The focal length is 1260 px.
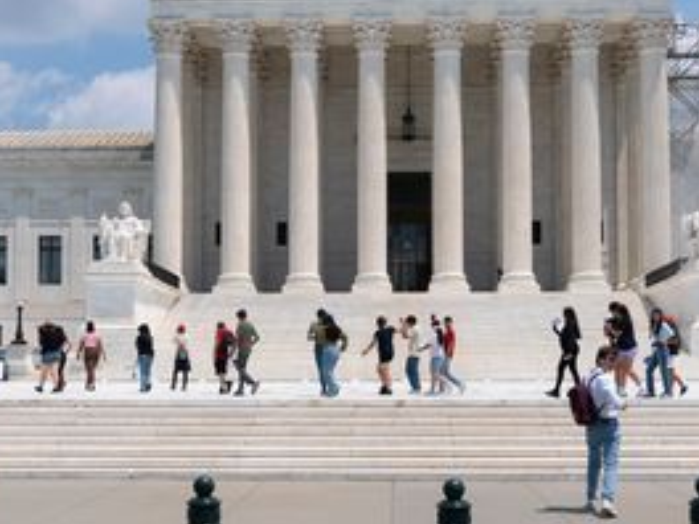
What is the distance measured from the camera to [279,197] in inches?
2196

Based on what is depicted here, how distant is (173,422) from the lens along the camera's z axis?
805 inches

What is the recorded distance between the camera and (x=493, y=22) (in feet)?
160

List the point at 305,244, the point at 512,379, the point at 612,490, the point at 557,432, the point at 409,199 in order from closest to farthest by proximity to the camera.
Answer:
the point at 612,490 → the point at 557,432 → the point at 512,379 → the point at 305,244 → the point at 409,199

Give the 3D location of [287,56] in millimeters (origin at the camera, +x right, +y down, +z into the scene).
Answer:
(-2689, -8856, 55043)

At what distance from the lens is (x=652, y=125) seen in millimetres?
48395

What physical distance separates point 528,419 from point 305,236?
2810cm

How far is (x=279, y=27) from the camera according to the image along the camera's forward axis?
49389 millimetres

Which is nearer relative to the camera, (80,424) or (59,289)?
(80,424)

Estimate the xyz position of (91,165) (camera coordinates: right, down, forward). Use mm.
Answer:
(-13670, -5095, 67132)

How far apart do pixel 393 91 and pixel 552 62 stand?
7.19m

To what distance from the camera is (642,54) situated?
48930mm

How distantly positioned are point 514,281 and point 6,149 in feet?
108

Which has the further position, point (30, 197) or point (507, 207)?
point (30, 197)

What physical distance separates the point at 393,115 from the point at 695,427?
38312mm

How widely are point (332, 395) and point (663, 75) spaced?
93.6 feet

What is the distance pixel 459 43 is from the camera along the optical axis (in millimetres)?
48570

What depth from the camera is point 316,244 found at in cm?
4822

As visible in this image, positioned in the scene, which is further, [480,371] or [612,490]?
[480,371]

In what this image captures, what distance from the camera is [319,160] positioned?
50945mm

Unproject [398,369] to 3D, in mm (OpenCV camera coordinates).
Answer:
(1477, 3236, 37805)

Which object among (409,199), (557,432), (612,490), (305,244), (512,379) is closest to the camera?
(612,490)

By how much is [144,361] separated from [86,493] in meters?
13.5
